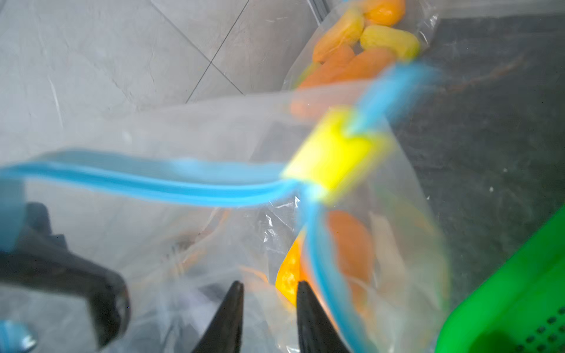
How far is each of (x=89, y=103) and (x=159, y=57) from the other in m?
0.146

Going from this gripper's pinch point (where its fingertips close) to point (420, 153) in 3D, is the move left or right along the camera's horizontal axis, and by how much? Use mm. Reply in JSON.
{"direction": "right", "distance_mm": 210}

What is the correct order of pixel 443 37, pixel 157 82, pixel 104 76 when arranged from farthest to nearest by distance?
pixel 157 82 > pixel 104 76 > pixel 443 37

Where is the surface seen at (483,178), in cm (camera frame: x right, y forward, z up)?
(24.9, 23.3, -0.2)

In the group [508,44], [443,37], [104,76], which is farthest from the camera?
[104,76]

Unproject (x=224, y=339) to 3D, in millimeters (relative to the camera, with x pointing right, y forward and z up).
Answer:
(-16, 64, -49)

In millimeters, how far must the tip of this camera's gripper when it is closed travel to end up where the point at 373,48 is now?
377

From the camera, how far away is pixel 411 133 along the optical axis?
0.975 feet

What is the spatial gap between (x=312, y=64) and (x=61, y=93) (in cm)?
47.7

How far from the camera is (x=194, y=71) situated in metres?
0.423

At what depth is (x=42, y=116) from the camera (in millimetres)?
333

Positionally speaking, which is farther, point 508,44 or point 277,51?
point 277,51

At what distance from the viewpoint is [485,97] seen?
25.9 cm

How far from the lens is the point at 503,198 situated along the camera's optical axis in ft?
0.717

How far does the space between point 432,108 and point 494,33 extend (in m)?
0.121

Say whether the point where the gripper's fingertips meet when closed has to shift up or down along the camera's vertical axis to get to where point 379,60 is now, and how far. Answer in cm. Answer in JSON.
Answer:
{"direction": "up", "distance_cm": 21.7}

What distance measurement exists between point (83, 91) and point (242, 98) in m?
0.299

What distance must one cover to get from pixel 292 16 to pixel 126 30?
14.02 inches

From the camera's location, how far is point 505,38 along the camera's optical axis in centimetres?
26.8

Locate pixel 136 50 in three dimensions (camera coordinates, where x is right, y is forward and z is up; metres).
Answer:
(-0.248, 0.359, 0.215)

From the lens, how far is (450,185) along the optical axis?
0.249 m

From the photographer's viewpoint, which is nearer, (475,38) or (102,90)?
(475,38)

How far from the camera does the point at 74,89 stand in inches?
13.32

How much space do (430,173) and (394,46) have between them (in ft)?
0.645

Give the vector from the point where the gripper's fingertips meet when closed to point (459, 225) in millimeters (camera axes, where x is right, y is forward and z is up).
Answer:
(219, 137, -2)

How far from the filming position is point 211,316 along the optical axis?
1.196ft

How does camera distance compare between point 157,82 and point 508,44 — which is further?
point 157,82
